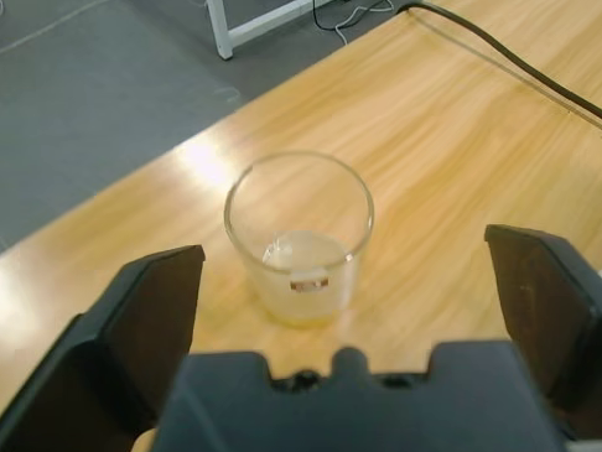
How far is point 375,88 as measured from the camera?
353mm

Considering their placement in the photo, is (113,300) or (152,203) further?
(152,203)

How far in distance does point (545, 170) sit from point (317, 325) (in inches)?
9.08

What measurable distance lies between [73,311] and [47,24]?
2.24 meters

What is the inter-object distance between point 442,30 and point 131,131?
4.491ft

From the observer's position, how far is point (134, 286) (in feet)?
0.29

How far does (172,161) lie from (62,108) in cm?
159.7

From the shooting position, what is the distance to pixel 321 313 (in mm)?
211

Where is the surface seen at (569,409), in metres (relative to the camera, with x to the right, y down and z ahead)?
(0.060, 0.041, 0.072)

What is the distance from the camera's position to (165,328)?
0.317ft

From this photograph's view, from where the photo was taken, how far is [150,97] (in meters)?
1.62

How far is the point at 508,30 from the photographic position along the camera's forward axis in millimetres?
402

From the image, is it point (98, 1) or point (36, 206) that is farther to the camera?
point (98, 1)

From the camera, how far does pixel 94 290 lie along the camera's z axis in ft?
0.82

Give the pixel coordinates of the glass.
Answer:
(297, 238)

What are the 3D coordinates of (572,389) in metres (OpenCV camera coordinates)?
(0.060, 0.036, 0.071)

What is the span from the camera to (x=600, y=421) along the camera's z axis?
0.06m

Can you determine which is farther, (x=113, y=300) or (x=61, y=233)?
(x=61, y=233)
